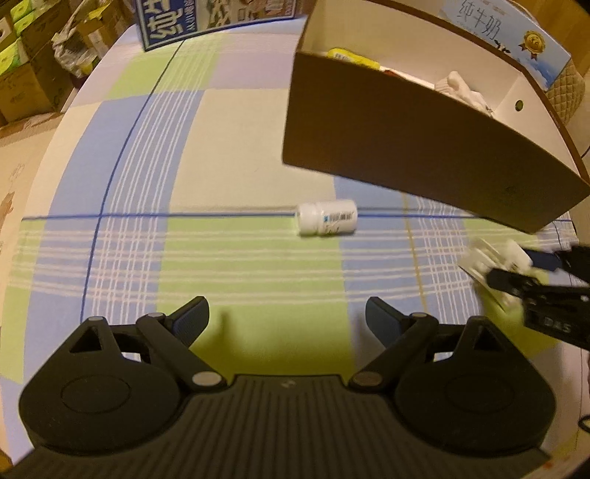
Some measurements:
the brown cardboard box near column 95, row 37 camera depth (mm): 556
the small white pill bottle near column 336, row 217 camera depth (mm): 213
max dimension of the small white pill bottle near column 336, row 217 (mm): 49
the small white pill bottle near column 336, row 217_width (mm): 27
